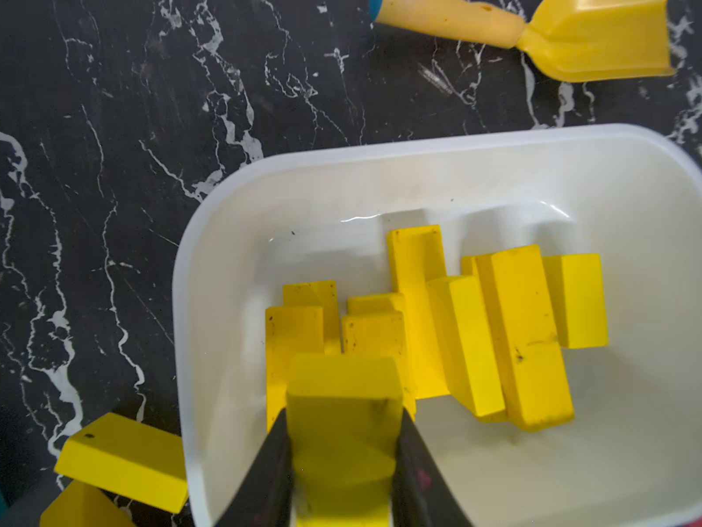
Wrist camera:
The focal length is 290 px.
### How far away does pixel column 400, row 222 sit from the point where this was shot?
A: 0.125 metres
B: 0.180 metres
B

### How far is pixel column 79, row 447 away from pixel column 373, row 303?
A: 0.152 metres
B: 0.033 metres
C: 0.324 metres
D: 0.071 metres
A

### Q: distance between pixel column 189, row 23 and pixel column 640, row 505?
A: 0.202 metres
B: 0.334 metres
B

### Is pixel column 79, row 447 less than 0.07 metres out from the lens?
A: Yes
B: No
B

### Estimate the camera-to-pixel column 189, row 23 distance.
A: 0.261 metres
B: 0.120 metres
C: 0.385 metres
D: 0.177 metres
D

